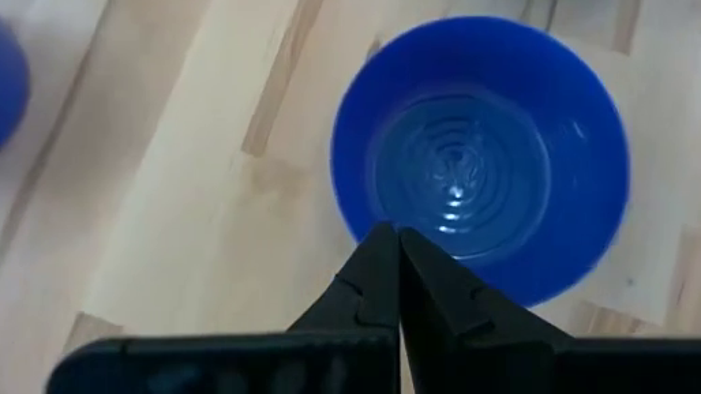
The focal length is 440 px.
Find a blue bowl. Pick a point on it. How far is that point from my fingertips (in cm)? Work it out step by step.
Where the fingertips would meet: at (402, 244), depth ≈ 11.0 cm
Blue bowl: at (480, 143), depth ≈ 22.1 cm
Forward = object depth - fingertip depth = 22.1 - 11.0 = 11.1 cm
Right of the fingertips ≈ 4.9 cm
Down from the fingertips ≈ -3.1 cm
Distance = √(forward² + right² + down²) = √(11.1² + 4.9² + (-3.1)²) = 12.5 cm
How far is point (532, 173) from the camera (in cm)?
21.7
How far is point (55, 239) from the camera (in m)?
0.210
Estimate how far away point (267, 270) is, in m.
0.210
